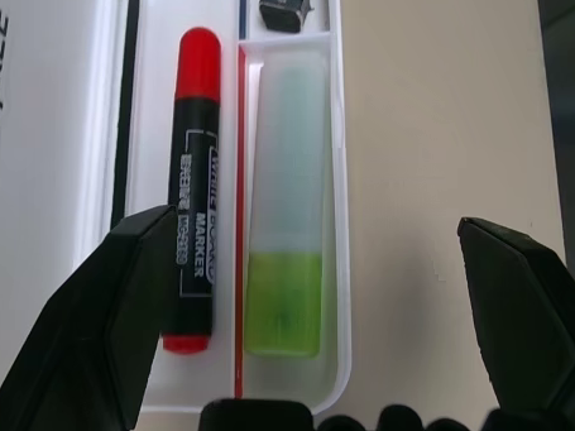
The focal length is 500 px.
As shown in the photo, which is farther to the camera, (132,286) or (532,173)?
(532,173)

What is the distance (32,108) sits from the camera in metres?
0.163

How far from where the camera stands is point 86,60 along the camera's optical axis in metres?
0.189

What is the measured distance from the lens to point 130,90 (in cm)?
19.9

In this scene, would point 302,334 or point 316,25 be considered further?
point 316,25

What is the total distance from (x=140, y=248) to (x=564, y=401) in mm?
78

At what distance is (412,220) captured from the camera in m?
0.179

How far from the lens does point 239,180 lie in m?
0.185

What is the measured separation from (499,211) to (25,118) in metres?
0.163

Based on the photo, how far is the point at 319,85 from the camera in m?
0.191

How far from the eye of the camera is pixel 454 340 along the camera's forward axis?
0.553 ft

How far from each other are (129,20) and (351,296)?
14.2 centimetres

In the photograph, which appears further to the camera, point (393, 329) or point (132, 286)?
point (393, 329)

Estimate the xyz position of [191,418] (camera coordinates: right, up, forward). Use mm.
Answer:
(-34, -72, 175)

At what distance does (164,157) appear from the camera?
193 mm

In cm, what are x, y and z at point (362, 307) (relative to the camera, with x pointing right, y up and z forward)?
(2.6, -3.2, 17.5)

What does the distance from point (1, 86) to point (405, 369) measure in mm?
159

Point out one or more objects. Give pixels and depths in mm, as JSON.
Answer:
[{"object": "stick", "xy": [287, 196], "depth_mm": 180}, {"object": "case", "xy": [345, 283], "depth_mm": 175}, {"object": "marker", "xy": [195, 196], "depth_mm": 177}]
